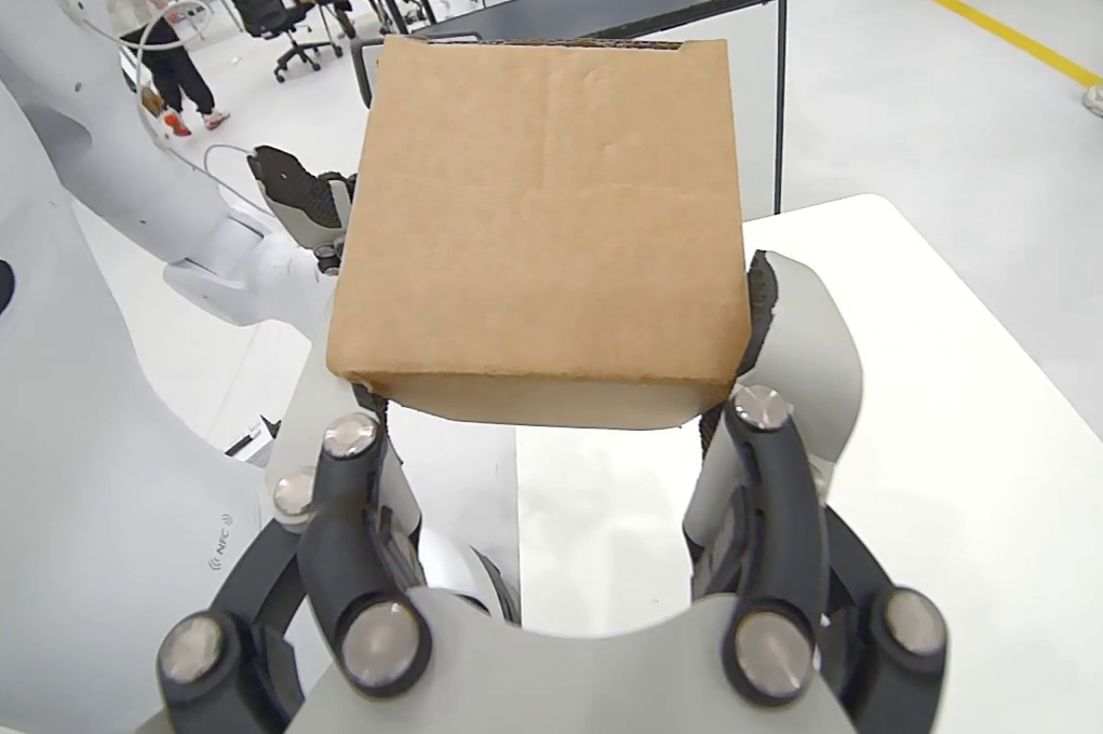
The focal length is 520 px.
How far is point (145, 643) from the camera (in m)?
0.307
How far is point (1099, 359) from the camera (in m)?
1.236
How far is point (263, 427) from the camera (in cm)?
176.3
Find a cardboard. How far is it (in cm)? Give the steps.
Location: (545, 244)
Edge pixels: (349, 229), (741, 235)
Size in pixels = √((741 - 349)² + (235 - 229)²) = 392 px
True size ≈ 7.8 cm
Distance from the camera = focal length × true size / size in pixels = 520 × 7.8 / 392 = 10.3 cm
